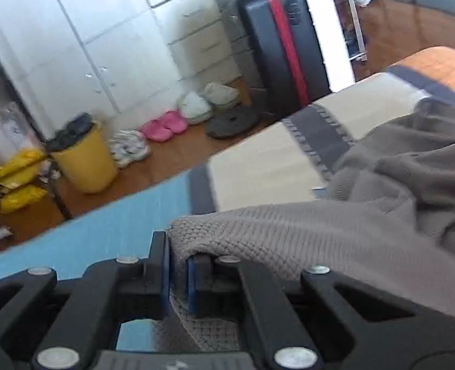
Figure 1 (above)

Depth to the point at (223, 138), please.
5.0 ft.
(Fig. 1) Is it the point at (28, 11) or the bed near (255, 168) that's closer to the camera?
The bed near (255, 168).
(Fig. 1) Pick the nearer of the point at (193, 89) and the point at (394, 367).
The point at (394, 367).
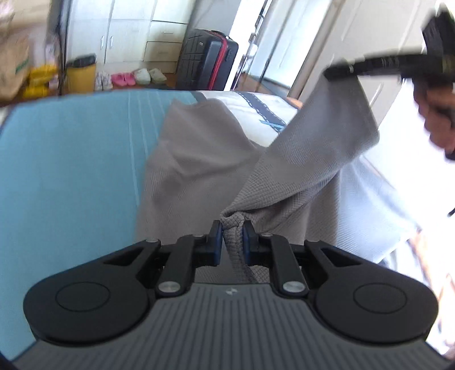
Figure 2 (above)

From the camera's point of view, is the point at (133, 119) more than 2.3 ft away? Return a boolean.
False
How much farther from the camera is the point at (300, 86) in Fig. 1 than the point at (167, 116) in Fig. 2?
2.6 ft.
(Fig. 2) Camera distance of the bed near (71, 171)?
0.8 ft.
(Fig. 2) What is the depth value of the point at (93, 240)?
0.6 ft.
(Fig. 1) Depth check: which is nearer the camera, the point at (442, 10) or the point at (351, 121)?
The point at (351, 121).
